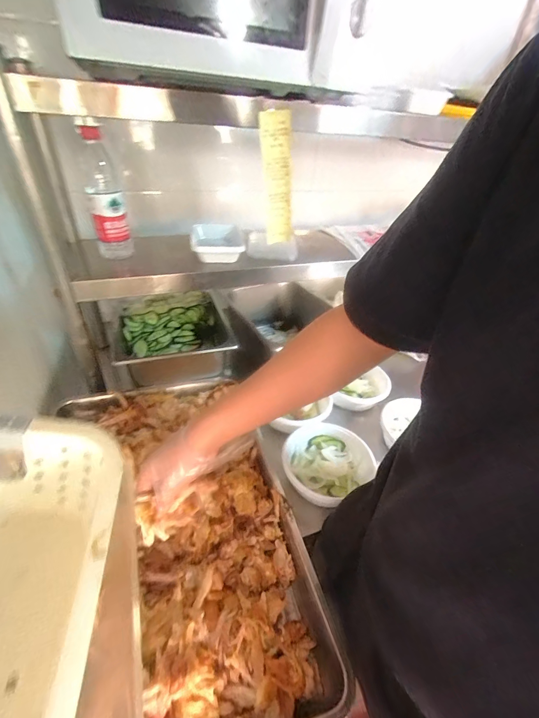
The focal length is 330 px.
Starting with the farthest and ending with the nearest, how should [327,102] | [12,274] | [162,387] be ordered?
1. [12,274]
2. [162,387]
3. [327,102]

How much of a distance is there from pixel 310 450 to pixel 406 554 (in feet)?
1.34

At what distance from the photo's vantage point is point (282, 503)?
0.54m

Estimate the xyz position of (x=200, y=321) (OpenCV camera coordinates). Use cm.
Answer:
(-19.3, -10.6, 92.2)

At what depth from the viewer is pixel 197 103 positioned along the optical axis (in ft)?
1.62

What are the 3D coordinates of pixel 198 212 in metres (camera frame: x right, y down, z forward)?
(-0.210, -0.431, 0.966)

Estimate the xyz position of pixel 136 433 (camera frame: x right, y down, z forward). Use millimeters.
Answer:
(-264, 148, 651)

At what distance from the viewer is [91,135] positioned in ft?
1.89

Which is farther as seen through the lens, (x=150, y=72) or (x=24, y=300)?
(x=24, y=300)

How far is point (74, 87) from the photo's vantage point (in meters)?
0.43

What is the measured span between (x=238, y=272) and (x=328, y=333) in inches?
14.14

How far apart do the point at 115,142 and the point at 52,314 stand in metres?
0.48

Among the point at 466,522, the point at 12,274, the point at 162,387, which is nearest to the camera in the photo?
the point at 466,522

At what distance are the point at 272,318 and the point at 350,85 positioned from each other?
62.1 centimetres

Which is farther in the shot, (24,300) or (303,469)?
(24,300)

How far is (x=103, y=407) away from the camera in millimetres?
700

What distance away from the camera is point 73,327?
2.032 feet

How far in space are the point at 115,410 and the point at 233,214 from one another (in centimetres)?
67.3

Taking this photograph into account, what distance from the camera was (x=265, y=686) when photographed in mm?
378

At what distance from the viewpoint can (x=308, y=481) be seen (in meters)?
0.62

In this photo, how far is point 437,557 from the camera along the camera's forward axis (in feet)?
0.76

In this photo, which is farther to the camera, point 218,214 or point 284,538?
point 218,214

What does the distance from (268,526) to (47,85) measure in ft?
2.29
